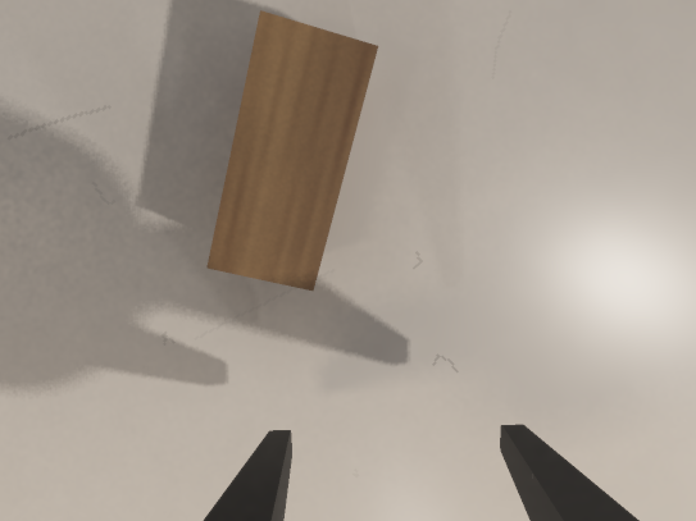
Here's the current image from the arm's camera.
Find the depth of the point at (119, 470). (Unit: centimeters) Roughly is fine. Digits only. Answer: 14
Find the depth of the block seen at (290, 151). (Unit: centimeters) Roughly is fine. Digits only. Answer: 10
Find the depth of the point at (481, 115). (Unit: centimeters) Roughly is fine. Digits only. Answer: 12
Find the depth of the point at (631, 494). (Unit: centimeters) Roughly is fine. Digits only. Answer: 16
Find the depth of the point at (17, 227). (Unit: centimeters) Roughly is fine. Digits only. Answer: 12
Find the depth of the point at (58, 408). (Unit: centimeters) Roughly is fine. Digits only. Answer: 13
